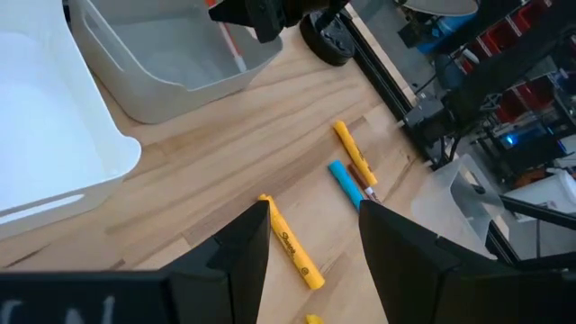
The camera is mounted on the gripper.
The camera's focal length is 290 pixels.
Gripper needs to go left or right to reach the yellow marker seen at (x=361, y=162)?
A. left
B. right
B. right
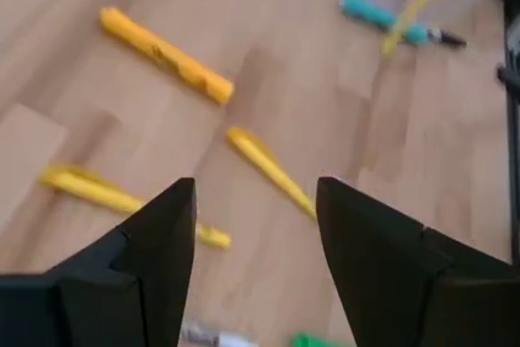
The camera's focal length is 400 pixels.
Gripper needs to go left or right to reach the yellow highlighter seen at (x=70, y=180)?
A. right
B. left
B. left
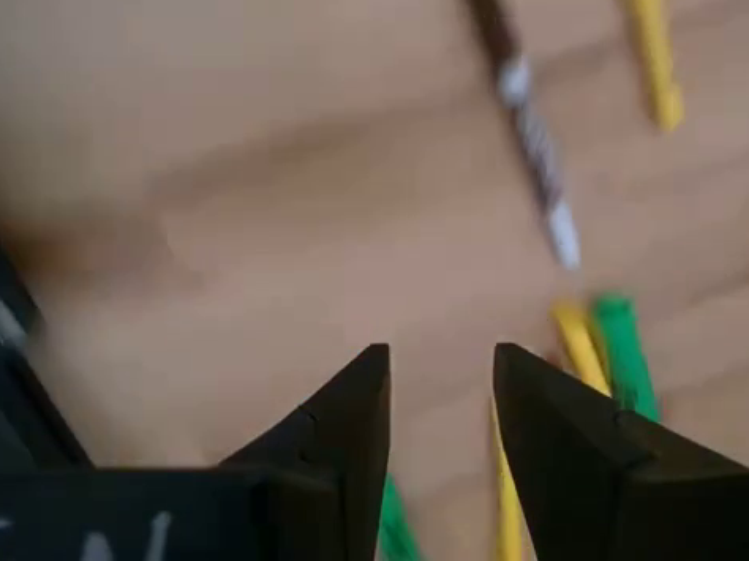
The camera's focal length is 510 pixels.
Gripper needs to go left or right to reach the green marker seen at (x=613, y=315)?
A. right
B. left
A. right
